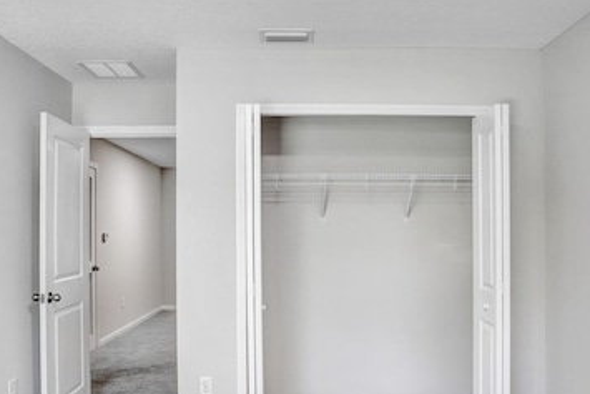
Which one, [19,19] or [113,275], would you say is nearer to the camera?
[19,19]

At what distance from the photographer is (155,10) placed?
2.63 metres

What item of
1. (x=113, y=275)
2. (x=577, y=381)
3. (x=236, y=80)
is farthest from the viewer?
(x=113, y=275)

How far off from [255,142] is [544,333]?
6.59 feet

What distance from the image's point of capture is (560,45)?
9.66 ft

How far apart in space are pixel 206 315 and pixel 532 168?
2.09 metres

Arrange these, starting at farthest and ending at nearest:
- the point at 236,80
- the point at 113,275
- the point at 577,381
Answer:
the point at 113,275, the point at 236,80, the point at 577,381

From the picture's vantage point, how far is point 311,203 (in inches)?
142

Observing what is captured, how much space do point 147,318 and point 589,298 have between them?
241 inches

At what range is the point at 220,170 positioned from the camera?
122 inches

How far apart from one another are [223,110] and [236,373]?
154 cm

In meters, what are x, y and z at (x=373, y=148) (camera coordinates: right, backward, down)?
(0.53, -3.62, -0.32)

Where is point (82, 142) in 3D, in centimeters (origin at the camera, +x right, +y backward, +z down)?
(-147, -370, -37)

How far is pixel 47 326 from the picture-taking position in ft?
10.2

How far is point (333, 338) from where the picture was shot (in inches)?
141

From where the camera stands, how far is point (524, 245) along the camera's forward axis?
3.09m

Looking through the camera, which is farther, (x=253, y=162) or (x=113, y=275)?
(x=113, y=275)

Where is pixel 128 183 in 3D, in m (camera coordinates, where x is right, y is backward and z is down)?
(-2.19, -7.01, -0.16)

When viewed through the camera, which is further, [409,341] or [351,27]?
[409,341]

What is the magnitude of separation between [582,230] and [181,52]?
239 centimetres

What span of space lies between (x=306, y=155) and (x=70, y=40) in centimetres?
158

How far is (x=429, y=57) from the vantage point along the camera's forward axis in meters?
3.18

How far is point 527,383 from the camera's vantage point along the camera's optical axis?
3.05m
